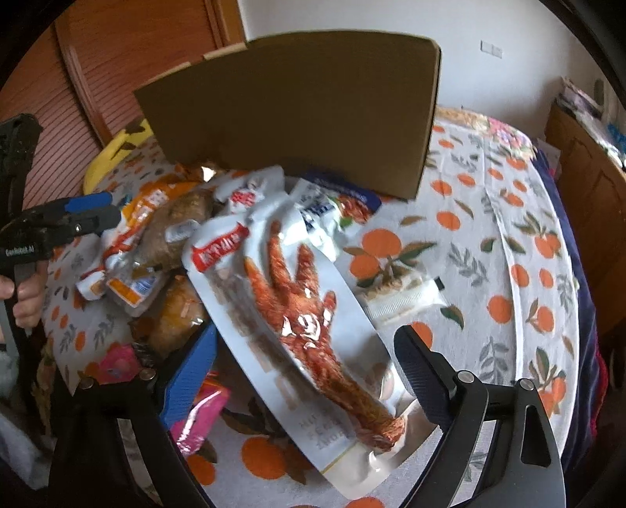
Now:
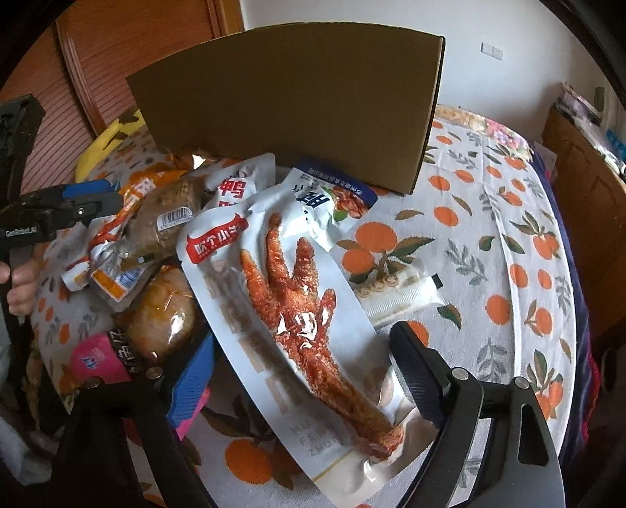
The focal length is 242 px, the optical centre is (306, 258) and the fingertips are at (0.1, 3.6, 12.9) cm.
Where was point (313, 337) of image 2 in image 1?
[317, 337]
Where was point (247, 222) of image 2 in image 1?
[249, 230]
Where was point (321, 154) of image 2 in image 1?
[326, 164]
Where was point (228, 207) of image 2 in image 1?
[231, 216]
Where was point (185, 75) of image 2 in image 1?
[193, 90]
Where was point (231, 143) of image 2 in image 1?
[238, 153]
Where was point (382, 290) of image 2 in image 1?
[387, 293]
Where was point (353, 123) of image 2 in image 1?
[356, 133]
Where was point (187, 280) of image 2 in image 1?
[194, 287]
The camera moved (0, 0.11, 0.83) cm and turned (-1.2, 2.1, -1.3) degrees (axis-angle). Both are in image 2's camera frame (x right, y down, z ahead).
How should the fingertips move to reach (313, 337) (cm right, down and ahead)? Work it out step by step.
Same point in image 1: (317, 337)
Lens distortion: small
Without the rotation = (317, 337) rotated by (1.2, -2.1, 1.3) degrees = (306, 331)
Shift in x = 306 - 313 = -7 px, too small to triangulate
Depth ≈ 9.7 cm
Right of the camera = (x - centre x) · depth / focal length = (313 - 306) · 9.7 / 242 = 0.3 cm
Down from the camera = (y - centre y) · depth / focal length = (337 - 258) · 9.7 / 242 = 3.2 cm
Offset = (right, down, depth) - fingertips = (0.3, 3.2, 9.7) - (0.1, 3.6, 12.9) = (0.2, -0.4, -3.2) cm
Between the fingers? maybe
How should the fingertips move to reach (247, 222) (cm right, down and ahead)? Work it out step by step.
Same point in image 1: (249, 230)
Lens distortion: small
Without the rotation = (249, 230) rotated by (1.2, -2.1, 1.3) degrees = (240, 223)
Shift in x = 240 - 247 = -7 px, too small to triangulate
Depth ≈ 12.5 cm
Right of the camera ≈ -3.2 cm
Down from the camera ≈ -1.9 cm
Offset = (right, down, depth) - fingertips = (-3.2, -1.9, 12.5) - (0.1, 3.6, 12.9) = (-3.3, -5.5, -0.4) cm
Between the fingers? no
